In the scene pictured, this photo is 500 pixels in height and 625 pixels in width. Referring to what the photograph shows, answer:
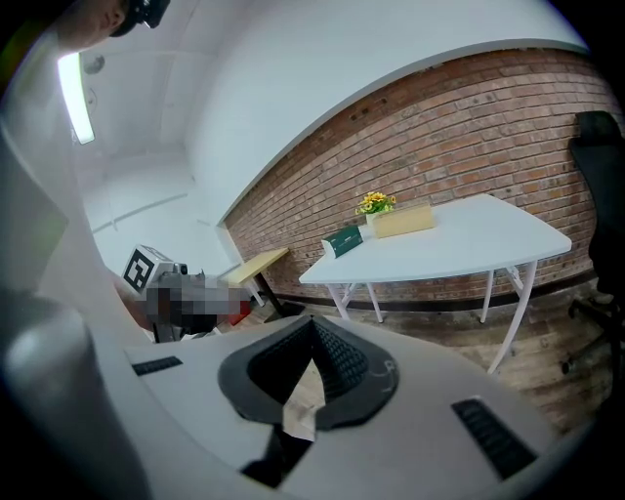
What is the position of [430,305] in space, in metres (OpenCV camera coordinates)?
(0.834, 0.408, 0.866)

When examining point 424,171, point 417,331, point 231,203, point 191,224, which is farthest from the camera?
point 191,224

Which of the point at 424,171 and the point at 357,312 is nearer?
the point at 424,171

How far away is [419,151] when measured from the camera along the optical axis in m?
0.578

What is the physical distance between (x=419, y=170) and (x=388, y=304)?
97.4 centimetres

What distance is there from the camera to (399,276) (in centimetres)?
31.8

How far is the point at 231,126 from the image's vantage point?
1.041 metres

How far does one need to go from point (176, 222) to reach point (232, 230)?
936mm

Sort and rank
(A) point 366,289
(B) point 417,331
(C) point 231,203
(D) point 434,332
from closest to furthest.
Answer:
1. (D) point 434,332
2. (B) point 417,331
3. (A) point 366,289
4. (C) point 231,203

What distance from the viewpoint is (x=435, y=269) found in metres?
0.269

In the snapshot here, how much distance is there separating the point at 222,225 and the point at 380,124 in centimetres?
250.7

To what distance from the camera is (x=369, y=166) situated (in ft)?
2.495

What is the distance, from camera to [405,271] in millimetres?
315

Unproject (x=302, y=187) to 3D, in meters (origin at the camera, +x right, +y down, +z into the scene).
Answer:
(-0.089, -0.465, 1.091)

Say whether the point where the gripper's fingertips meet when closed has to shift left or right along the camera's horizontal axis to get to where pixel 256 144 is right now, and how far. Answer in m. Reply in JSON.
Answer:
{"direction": "left", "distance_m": 0.442}

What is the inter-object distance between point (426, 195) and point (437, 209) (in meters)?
0.111

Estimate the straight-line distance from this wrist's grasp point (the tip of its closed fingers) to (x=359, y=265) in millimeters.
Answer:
378

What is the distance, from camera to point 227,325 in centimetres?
192.9

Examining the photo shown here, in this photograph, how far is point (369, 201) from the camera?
29.08 inches

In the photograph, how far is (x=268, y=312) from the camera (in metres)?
1.861

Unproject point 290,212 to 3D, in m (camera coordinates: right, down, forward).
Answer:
(-0.204, -0.316, 1.269)

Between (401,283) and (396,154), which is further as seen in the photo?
(401,283)

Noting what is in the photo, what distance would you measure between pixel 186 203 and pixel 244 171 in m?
1.613

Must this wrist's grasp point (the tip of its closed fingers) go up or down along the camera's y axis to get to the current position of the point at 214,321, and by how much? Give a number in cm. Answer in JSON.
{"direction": "down", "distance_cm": 7.6}

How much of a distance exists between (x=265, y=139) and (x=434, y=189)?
113.6 cm

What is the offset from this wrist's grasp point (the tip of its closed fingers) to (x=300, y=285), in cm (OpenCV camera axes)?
(-14.8, 37.3, 155.5)

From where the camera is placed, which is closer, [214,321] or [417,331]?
[214,321]
